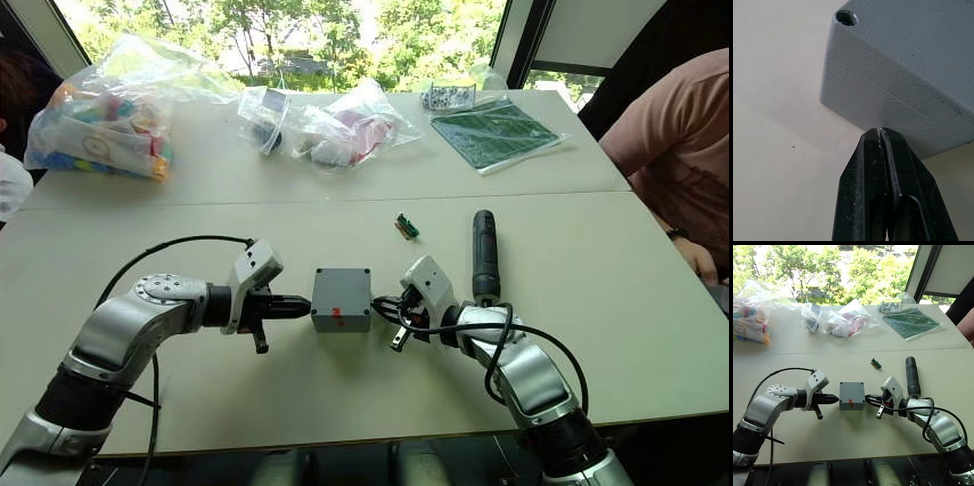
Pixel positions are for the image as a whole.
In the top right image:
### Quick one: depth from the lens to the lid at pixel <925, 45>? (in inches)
~2.8in

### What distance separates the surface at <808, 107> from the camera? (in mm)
~111mm

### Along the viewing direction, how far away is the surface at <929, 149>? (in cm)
~8.9cm

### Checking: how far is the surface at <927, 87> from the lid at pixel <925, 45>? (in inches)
~0.7in

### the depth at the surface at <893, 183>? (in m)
~0.061m

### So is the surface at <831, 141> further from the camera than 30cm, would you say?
no

